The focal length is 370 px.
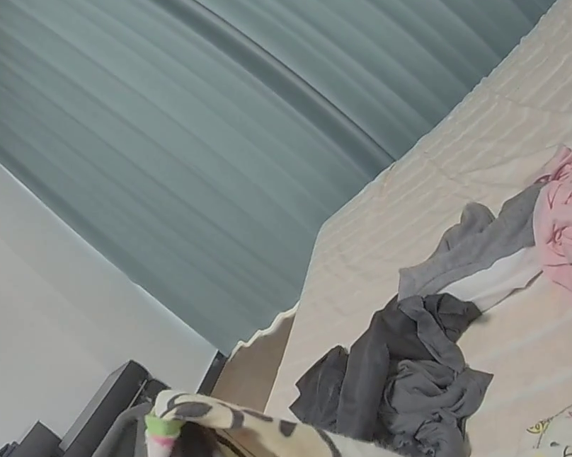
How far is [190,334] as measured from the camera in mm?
2392

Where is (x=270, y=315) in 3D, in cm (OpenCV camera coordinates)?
(-7.6, 51.1, 219.5)

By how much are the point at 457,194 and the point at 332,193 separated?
2.851 ft

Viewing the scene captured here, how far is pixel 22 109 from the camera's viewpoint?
1.737 meters

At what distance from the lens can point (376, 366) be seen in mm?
509

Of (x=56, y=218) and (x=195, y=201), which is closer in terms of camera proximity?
(x=195, y=201)

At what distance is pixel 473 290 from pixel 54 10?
2.006 m

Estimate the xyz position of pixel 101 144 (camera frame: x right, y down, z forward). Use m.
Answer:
(-0.977, -0.467, 1.785)

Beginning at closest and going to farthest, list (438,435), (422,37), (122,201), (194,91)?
1. (438,435)
2. (422,37)
3. (194,91)
4. (122,201)

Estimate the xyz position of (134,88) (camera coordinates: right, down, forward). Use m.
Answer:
(-0.690, -0.687, 1.585)

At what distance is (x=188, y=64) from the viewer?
1490 millimetres

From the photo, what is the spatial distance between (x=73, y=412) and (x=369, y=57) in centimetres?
244.8

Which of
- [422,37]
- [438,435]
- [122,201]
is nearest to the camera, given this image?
[438,435]

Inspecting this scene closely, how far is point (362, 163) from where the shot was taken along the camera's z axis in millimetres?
1598

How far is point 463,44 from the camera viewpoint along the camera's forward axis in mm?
1287

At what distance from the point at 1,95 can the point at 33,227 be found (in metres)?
0.902

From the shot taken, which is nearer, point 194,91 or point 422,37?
point 422,37

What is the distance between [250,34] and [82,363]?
7.136 feet

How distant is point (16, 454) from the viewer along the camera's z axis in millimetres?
1267

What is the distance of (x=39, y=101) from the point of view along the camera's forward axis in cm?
169.3

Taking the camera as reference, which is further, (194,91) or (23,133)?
(23,133)

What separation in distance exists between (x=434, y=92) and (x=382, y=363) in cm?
120.7

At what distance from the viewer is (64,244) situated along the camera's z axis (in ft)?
6.754
